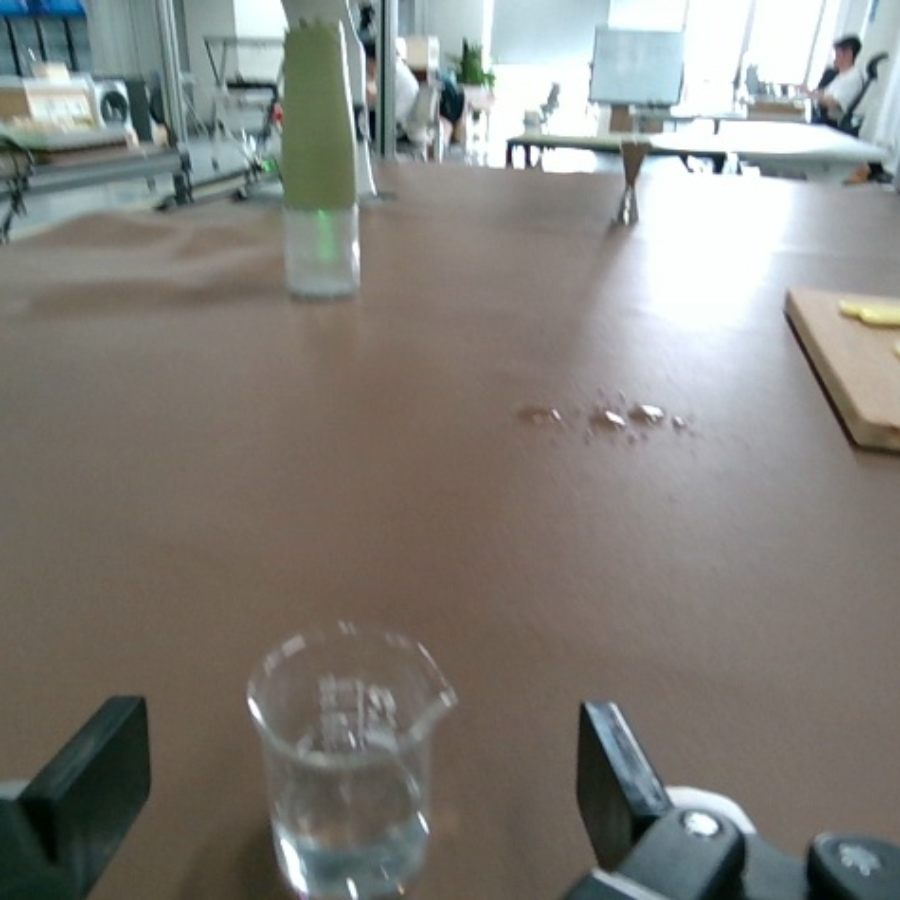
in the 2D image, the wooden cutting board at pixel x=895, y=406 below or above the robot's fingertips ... above
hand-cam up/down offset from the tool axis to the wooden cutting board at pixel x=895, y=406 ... up: 5 cm
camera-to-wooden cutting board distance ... 46 cm
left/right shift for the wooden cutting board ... right: 32 cm
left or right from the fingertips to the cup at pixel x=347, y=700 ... left
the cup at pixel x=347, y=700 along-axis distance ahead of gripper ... 8 cm
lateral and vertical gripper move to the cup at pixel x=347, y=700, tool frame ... left: 1 cm, down: 4 cm
